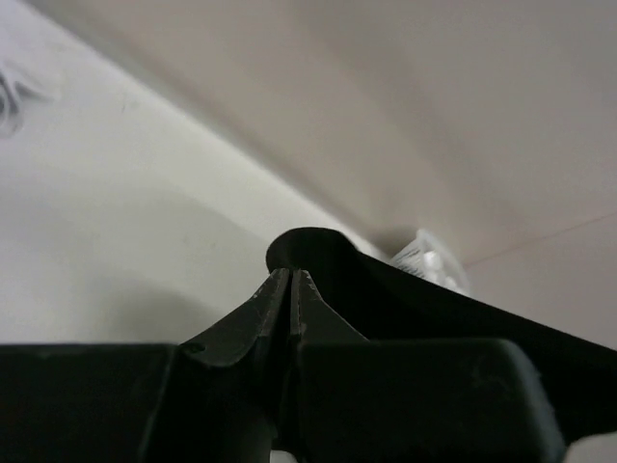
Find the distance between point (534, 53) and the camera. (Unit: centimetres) 51.9 cm or so.
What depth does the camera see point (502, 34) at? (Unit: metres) Roughly 0.498 m.
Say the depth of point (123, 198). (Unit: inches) It's about 17.5 in away.
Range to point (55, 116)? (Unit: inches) Estimated at 16.5 in.
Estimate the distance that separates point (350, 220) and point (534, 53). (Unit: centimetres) It comes to 44.4 cm.
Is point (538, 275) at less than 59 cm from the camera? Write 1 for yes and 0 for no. 0
